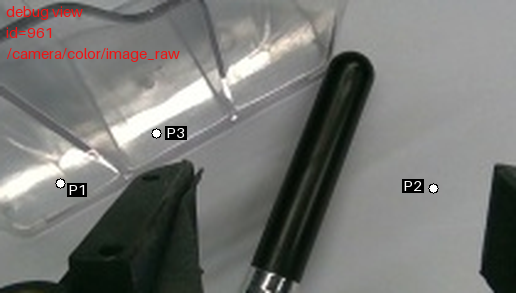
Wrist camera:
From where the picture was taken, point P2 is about 17.8 centimetres away.
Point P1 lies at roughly 15.6 centimetres from the camera.
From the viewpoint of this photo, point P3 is 16.2 centimetres away.
